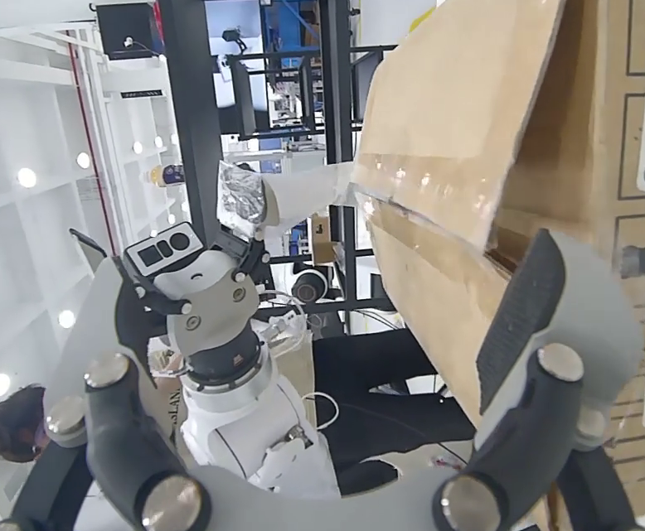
What is the depth value of pixel (237, 230) (centimetres)? Answer: 30.2 cm.
depth of pixel (596, 462)
I need it in centimetres. Answer: 7.6 cm.
how far away is pixel (575, 284) from the camera in this shot
I need it in centimetres. Answer: 8.0 cm.
